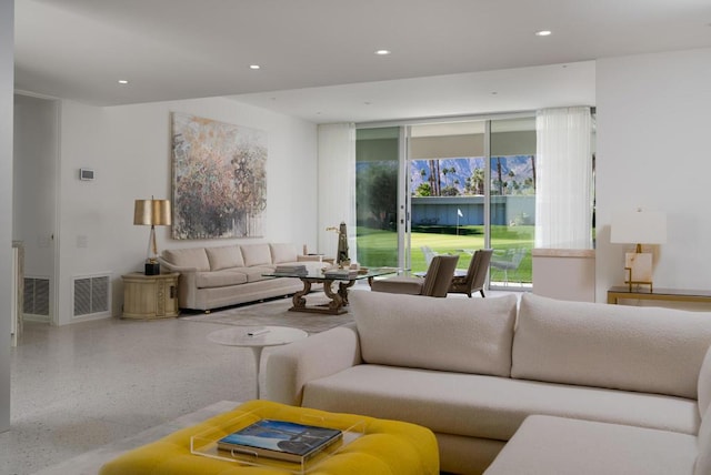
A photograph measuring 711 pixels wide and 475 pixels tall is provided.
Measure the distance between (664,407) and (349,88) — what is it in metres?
6.68

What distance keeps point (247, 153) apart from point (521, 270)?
5.03 m

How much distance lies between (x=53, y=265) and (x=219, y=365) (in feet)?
10.4

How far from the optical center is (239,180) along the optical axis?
9508 mm

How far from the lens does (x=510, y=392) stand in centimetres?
277

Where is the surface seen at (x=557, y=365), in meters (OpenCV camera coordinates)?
(0.97, 0.62, 2.95)

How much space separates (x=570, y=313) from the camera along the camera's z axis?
3.03 m

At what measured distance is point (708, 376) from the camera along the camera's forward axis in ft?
7.83

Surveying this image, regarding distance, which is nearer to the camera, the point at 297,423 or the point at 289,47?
the point at 297,423

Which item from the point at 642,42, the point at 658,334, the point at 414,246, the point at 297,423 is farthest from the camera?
the point at 414,246

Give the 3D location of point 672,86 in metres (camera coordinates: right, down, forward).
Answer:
(2.59, -1.24, 4.99)

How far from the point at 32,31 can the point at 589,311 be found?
14.3 ft

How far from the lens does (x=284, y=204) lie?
10797mm

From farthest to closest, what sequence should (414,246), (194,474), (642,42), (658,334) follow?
(414,246) > (642,42) > (658,334) > (194,474)

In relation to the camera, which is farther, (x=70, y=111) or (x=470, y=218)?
(x=470, y=218)

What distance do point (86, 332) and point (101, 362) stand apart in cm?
159

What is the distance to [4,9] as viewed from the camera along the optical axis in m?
3.31

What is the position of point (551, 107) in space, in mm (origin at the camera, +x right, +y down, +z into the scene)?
(3172, -2112, 9906)

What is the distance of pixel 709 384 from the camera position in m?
2.34

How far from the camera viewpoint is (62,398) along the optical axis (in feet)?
13.4

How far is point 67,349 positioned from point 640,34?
5540mm

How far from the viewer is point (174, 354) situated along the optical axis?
214 inches
